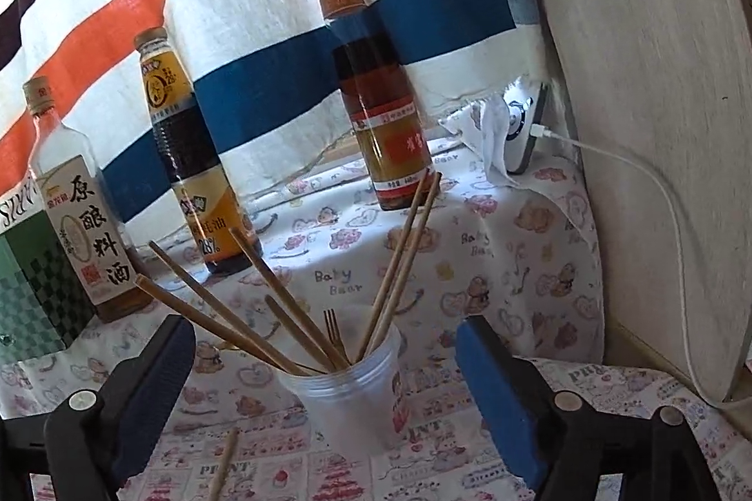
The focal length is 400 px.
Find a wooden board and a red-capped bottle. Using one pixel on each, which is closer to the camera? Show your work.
Wooden board: at (649, 88), depth ≈ 19.1 cm
Red-capped bottle: at (372, 88), depth ≈ 34.0 cm
Depths: 19.1 < 34.0
Answer: wooden board
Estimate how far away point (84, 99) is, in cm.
33.9
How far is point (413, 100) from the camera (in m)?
0.346
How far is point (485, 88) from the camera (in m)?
0.326
